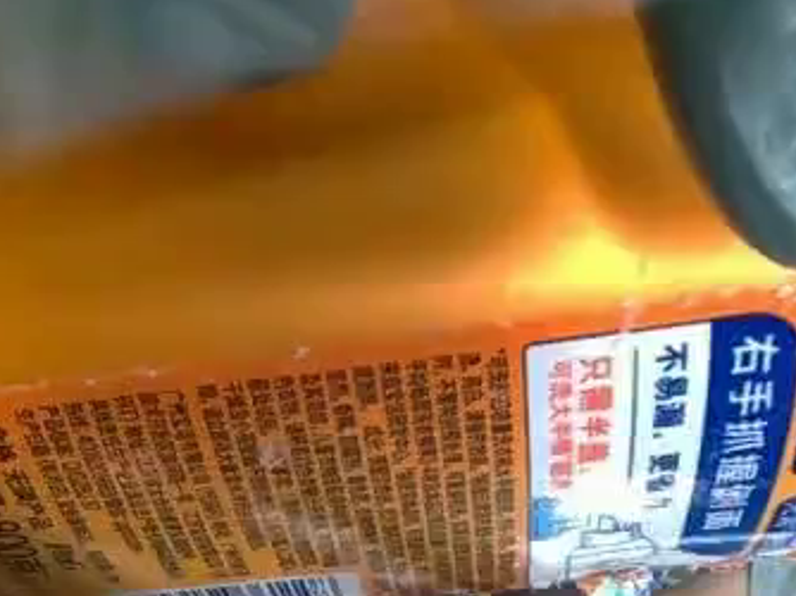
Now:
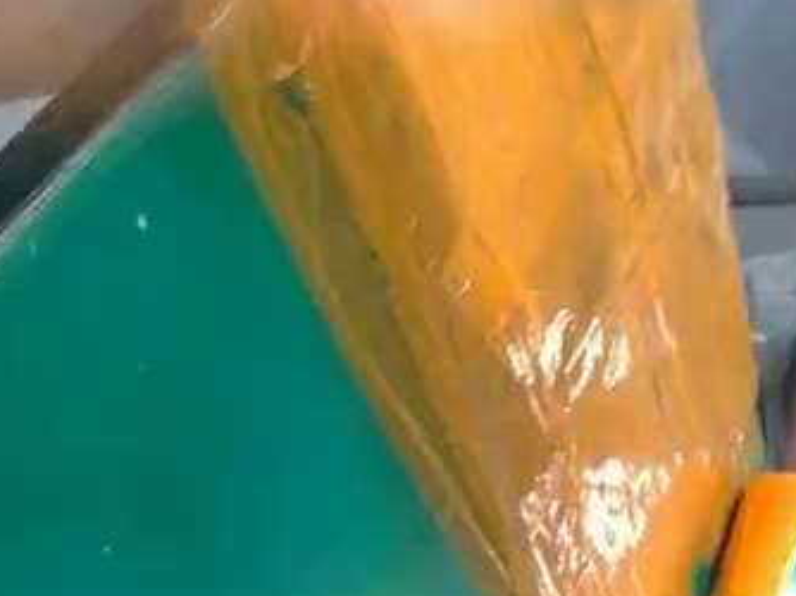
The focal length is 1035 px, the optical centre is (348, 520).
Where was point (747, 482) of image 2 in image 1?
hidden
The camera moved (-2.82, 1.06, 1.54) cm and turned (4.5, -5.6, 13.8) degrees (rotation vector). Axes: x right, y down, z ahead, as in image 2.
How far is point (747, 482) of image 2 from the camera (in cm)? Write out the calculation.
Same point in image 1: hidden, so can't triangulate
Depth by eye ~ 72.5 cm
